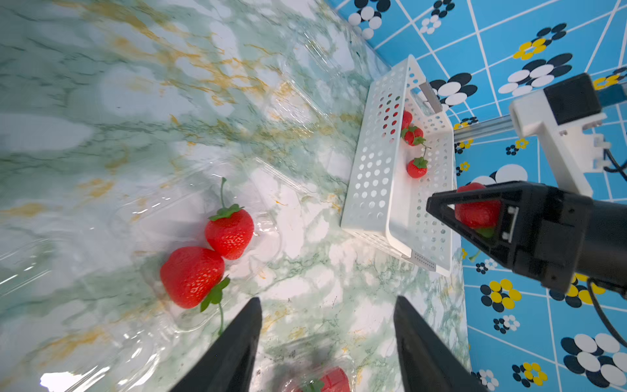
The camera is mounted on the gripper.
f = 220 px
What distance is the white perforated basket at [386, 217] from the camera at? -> About 25.5 cm.
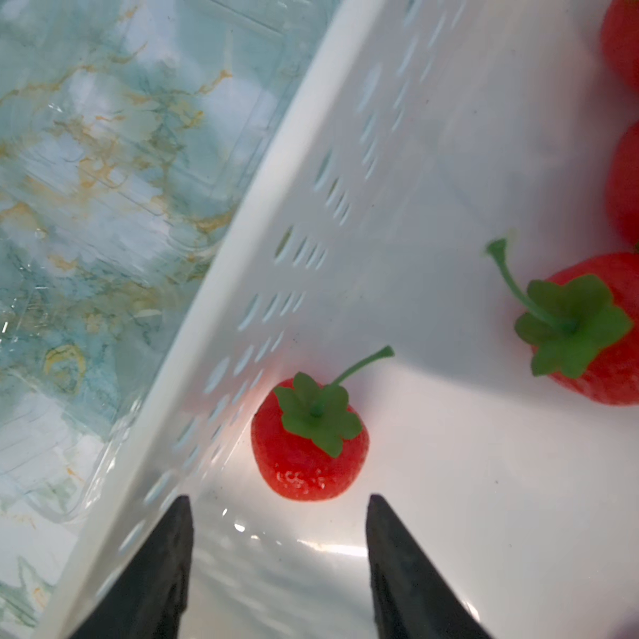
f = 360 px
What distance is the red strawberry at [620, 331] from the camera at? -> About 8.9 cm.
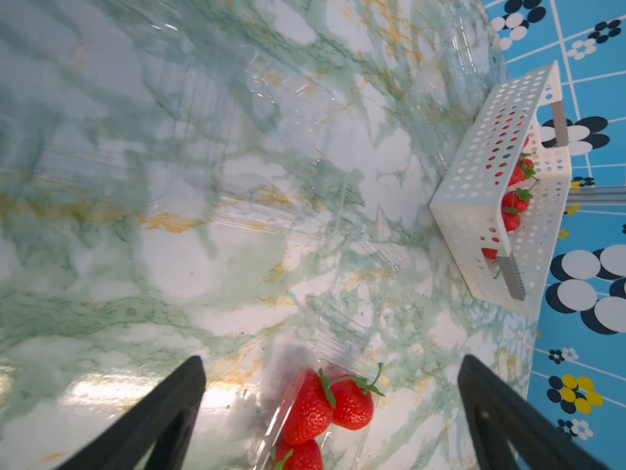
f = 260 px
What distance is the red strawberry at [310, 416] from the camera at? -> About 19.7 cm.
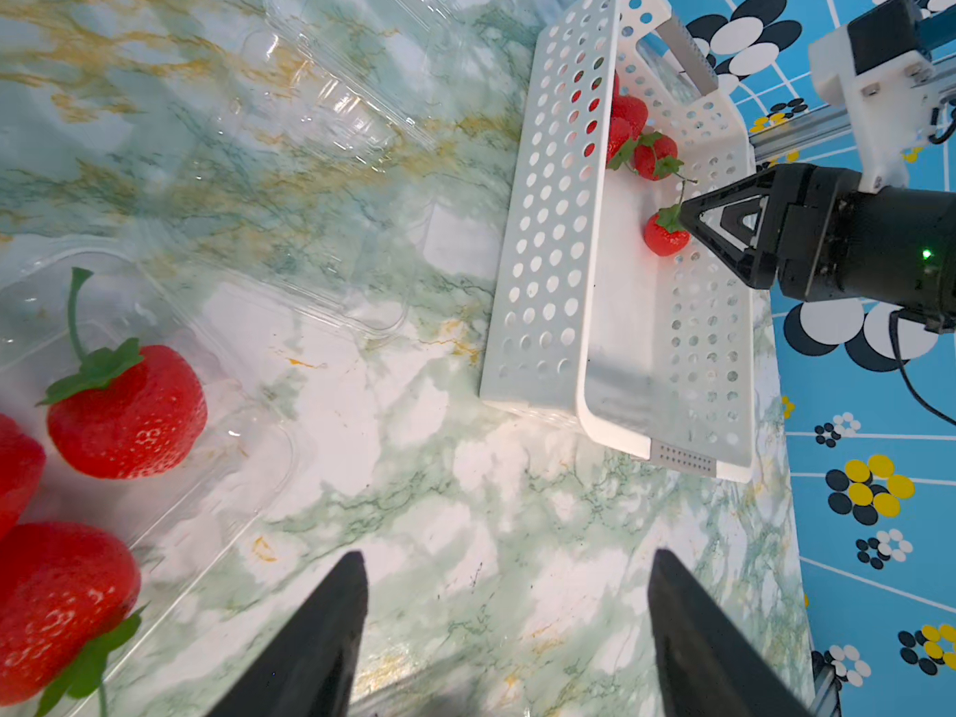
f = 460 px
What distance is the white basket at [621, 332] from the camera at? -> About 38.5 cm.
